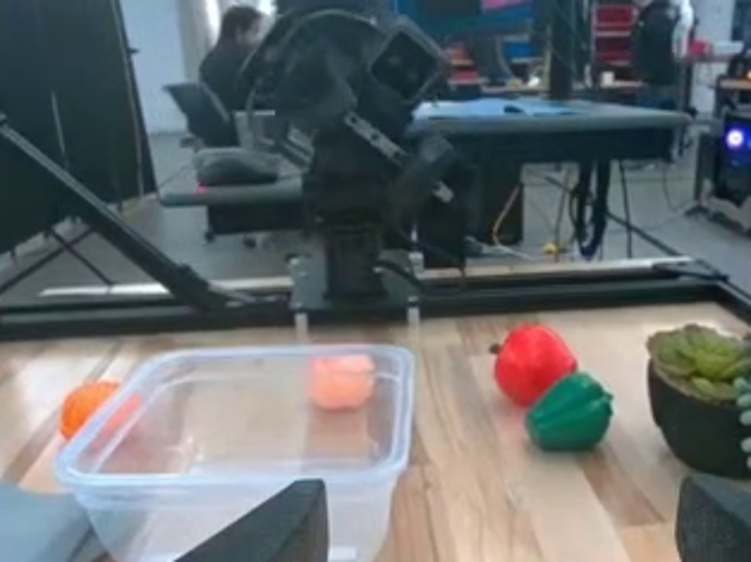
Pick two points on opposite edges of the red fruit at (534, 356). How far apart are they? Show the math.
True span: about 5.7 cm
Endpoints: (498, 386), (560, 337)
Span in the image = sqrt((560 - 498)^2 + (386 - 337)^2) = 79 px
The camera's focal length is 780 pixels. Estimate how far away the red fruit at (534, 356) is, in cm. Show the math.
Depth = focal length * true span / span in the image = 780 * 5.7 / 79 = 56.3 cm
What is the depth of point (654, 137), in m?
1.199
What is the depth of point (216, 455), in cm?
51.2
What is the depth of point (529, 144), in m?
1.141
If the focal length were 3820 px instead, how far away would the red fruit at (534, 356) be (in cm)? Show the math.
Depth = focal length * true span / span in the image = 3820 * 5.7 / 79 = 275.6 cm
